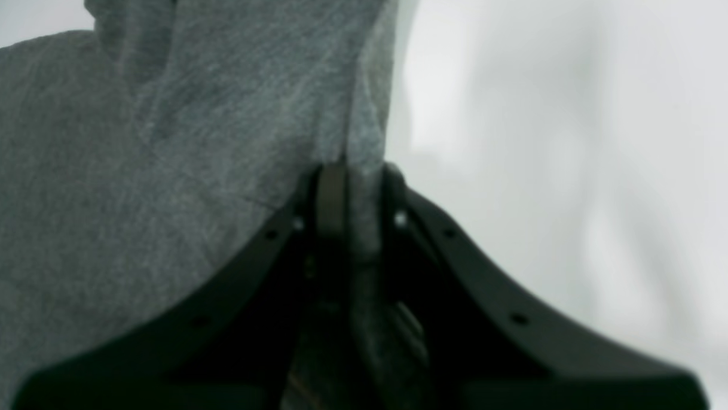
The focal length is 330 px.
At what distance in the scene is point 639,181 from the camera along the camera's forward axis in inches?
4.63

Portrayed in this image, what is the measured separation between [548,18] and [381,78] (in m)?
0.080

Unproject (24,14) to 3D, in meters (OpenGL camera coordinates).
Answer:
(-0.268, 0.151, -0.250)

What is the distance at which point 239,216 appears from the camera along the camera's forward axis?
121mm

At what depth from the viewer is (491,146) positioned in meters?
0.136

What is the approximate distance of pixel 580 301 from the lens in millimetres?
117

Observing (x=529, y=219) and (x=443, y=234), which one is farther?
(x=529, y=219)

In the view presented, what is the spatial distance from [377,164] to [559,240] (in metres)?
0.075

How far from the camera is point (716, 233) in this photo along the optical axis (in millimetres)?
108

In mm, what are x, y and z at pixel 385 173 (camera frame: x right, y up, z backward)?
(7, 10, -102)

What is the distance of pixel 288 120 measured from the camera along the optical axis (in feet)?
0.403

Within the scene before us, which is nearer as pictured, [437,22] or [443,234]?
[443,234]

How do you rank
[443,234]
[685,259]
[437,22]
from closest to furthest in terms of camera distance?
[443,234]
[685,259]
[437,22]

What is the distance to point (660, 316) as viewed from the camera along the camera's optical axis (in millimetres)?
109

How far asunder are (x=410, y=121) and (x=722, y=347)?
133mm

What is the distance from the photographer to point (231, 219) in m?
0.121

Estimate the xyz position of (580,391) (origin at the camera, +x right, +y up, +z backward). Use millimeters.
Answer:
(26, -22, -39)

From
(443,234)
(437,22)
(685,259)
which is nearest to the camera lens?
(443,234)

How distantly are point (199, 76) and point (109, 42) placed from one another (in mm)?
60

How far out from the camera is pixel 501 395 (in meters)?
0.039

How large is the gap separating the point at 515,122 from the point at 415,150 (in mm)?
42

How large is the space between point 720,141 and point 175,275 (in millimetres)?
201

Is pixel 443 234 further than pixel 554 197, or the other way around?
pixel 554 197
